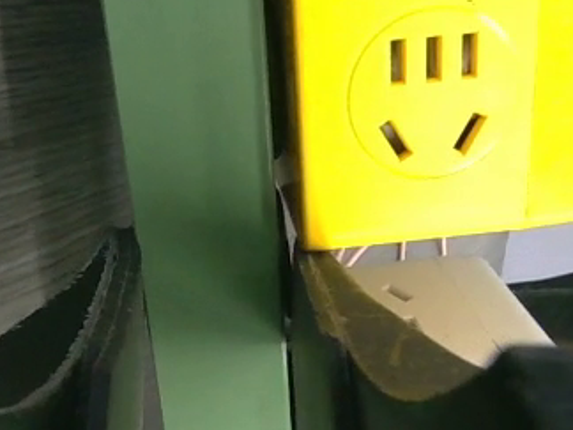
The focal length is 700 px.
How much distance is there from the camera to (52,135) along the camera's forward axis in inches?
6.00

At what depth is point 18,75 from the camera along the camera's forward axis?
0.461ft

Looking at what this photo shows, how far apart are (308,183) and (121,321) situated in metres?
0.046

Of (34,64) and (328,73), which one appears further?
(34,64)

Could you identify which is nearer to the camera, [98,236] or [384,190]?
[384,190]

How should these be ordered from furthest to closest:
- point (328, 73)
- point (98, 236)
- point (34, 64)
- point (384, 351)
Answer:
point (98, 236)
point (34, 64)
point (328, 73)
point (384, 351)

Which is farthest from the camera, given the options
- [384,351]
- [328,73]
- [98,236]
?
[98,236]

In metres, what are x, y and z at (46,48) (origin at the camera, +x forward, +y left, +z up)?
(0.145, 0.052, 0.036)

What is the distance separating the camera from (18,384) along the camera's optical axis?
0.231ft

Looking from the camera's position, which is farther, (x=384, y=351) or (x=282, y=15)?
(x=282, y=15)

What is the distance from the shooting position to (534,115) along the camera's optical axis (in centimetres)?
13.0

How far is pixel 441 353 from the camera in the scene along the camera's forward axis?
0.282 feet

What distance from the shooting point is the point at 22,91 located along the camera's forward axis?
0.466ft

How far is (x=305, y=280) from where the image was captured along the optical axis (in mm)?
116

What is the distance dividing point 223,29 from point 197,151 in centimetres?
2.2

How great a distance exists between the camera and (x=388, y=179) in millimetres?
129

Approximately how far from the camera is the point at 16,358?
80 millimetres

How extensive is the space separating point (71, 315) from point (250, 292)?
48 mm

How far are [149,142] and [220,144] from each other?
0.042 ft

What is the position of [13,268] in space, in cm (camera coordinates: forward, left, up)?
(15.3, 6.1, -1.2)

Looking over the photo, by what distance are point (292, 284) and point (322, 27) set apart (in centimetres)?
4.8

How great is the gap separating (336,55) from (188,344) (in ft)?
0.209

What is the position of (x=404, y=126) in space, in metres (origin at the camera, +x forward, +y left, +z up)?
(0.126, -0.021, 0.016)
